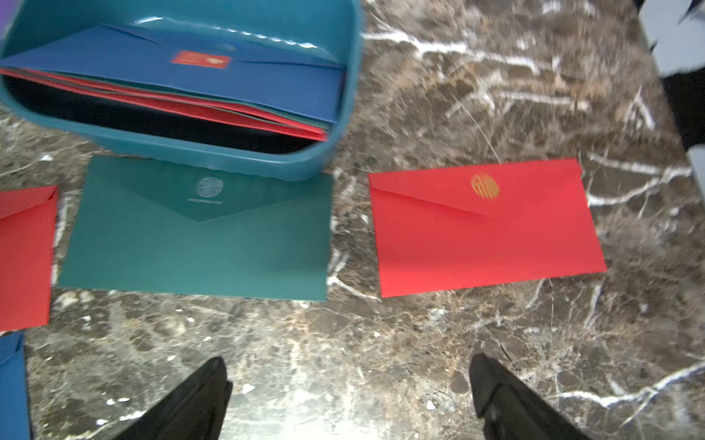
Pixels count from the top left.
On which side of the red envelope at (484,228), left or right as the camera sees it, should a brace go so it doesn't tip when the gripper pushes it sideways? Right.
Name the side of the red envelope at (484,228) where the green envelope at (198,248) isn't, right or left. Right.
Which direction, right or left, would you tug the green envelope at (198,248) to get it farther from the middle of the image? Left.
